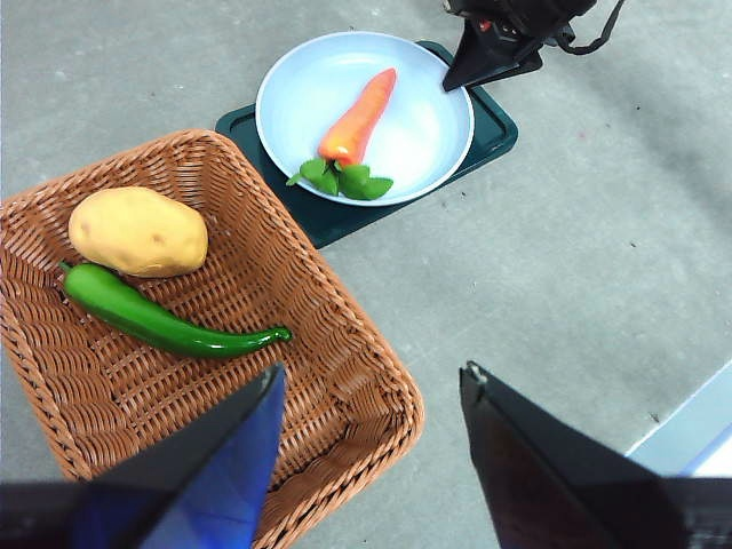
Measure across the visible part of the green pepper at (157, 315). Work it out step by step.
Real span: about 13.9 cm
Opposite edges: (64, 285), (257, 349)
Apparent span = sqrt((257 - 64)^2 + (349 - 285)^2) = 203 px
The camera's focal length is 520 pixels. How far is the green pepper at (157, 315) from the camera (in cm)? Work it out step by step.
Depth = focal length * real span / apparent span = 520 * 13.9 / 203 = 35.6 cm
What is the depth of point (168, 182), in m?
0.415
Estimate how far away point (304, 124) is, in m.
0.505
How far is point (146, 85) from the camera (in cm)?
50.6
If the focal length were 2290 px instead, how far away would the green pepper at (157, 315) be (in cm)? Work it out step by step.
Depth = focal length * real span / apparent span = 2290 * 13.9 / 203 = 156.8 cm
